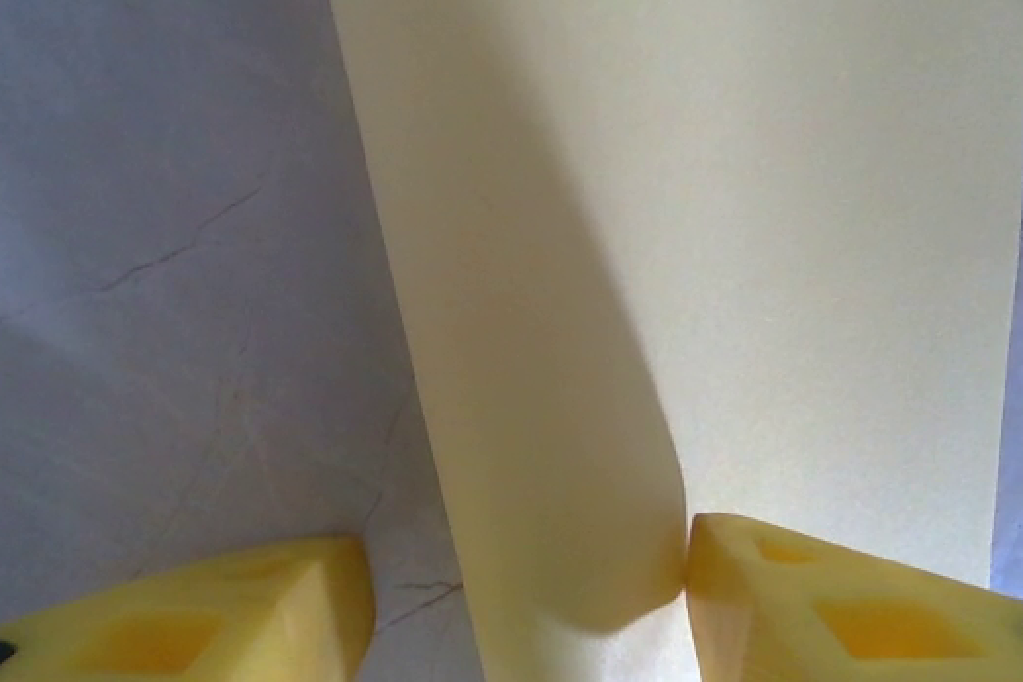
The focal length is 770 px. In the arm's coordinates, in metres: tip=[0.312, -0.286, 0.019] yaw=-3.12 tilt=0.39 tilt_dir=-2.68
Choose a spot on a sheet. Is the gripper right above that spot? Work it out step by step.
Sheet: at (716, 185)
Spot straight below the gripper: (514, 556)
Gap right in the image ≈ 0.025 m
Gap up in the image ≈ 0.043 m
Image right, in the arm's axes = (cos(yaw), sin(yaw)) = (cos(-3.12), sin(-3.12)) = (-1.000, -0.022)
Image up, in the arm's axes = (-sin(yaw), cos(yaw)) = (0.022, -1.000)
Move = gap right · image right + gap up · image up = 0.025 · (-1.000, -0.022) + 0.043 · (0.022, -1.000) = (-0.024, -0.044) m
Target = tip + move = (0.312, -0.286) + (-0.024, -0.044) = (0.288, -0.330) m
Length of the move = √((-0.024)² + (-0.044)²) = 0.050 m
Lined up (within 0.02 m)? 0.050 ≥ 0.02, so no
